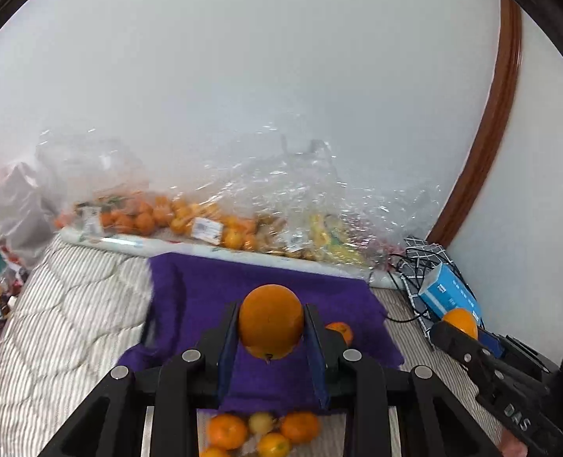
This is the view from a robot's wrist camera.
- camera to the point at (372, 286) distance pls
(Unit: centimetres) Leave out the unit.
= 44.2
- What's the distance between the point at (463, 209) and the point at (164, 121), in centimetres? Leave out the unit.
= 78.2
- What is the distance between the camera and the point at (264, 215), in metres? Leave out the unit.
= 0.454
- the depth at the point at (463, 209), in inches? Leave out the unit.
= 22.1
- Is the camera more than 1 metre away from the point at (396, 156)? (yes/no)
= no
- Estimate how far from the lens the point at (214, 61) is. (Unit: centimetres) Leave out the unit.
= 33.7
